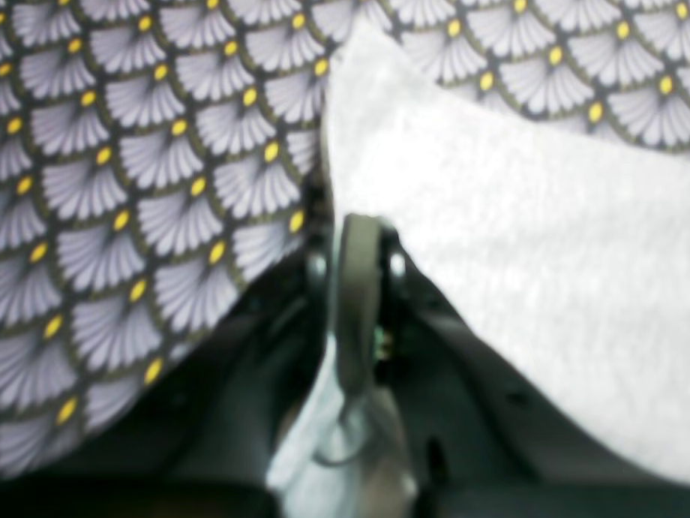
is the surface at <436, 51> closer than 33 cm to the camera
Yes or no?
yes

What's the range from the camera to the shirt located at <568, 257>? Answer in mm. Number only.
121

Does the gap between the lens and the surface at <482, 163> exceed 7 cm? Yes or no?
yes

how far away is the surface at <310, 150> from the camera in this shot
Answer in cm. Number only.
14.6

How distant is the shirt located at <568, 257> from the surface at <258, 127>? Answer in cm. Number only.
11.3

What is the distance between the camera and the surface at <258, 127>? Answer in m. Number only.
0.151

